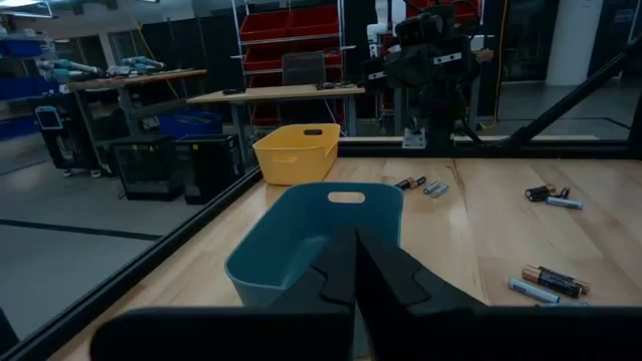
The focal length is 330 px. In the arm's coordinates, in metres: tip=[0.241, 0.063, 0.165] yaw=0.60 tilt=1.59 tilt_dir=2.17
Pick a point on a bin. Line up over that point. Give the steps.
Bin: pixel (302, 241)
Where the gripper would land: below the picture
Error right in the picture: about -0.049 m
Error up in the picture: about 0.282 m
Picture right, in the arm's axes = (cos(yaw), sin(yaw)) = (cos(0.60), sin(0.60)) = (0.825, 0.565)
Picture up, in the arm's axes = (-sin(yaw), cos(yaw)) = (-0.565, 0.825)
Move = error right * picture right + error up * picture up = -0.049 * (0.825, 0.565) + 0.282 * (-0.565, 0.825) = (-0.200, 0.205) m
Target = tip + move = (0.241, 0.063) + (-0.200, 0.205) = (0.041, 0.268) m
Distance to move = sqrt((-0.200)^2 + 0.205^2) = 0.286 m
Lined up to begin with (within 0.02 m)? 0.286 >= 0.02, so no
